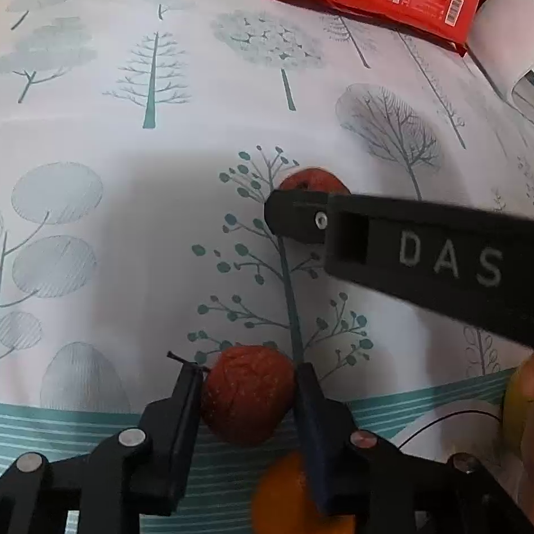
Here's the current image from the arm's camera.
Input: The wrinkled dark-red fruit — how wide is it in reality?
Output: 0.029m
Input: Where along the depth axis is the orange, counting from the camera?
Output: 0.091m
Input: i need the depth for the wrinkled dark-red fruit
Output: 0.102m
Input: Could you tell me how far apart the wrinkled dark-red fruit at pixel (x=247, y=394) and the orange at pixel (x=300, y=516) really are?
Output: 0.045m
